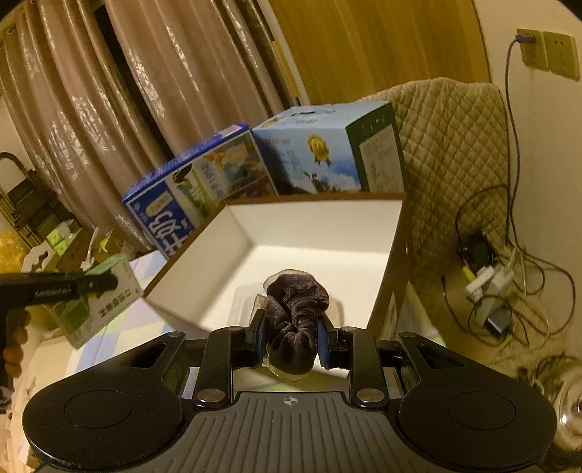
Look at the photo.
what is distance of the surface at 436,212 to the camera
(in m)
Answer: Approx. 0.631 m
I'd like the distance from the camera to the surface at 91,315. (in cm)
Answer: Approx. 22.6 cm
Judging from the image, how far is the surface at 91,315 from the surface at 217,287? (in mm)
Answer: Approx. 288 mm
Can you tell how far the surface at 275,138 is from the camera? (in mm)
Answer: Approx. 494 mm
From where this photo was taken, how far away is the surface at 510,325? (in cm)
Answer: Approx. 48.6 cm
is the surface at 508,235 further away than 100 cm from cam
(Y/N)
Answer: N
